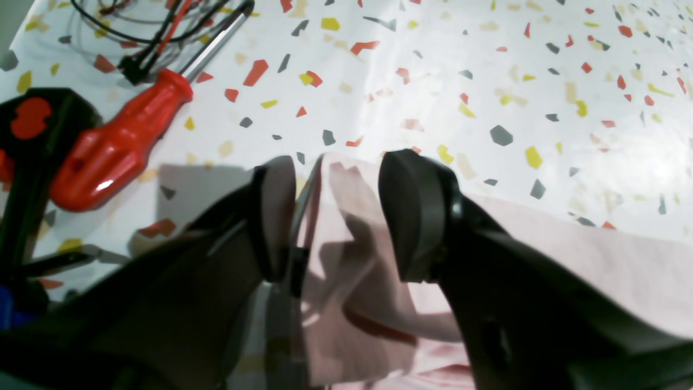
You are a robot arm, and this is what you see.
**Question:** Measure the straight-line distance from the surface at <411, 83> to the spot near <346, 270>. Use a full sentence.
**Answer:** Between the surface at <411, 83> and the spot near <346, 270>, the distance is 0.125 m.

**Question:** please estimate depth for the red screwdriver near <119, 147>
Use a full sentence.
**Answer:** The picture puts the red screwdriver near <119, 147> at a depth of 0.140 m.

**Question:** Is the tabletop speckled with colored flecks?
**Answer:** Yes, it is

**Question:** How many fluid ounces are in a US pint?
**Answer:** 16 fluid ounces

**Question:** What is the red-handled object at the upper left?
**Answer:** A screwdriver

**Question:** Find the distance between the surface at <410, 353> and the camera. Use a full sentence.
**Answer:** The surface at <410, 353> sits 0.132 m from the camera.

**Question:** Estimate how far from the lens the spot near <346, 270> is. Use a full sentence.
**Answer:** In this image, the depth of the spot near <346, 270> is roughly 0.142 m.

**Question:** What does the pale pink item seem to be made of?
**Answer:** It seems to be made of soft fabric.

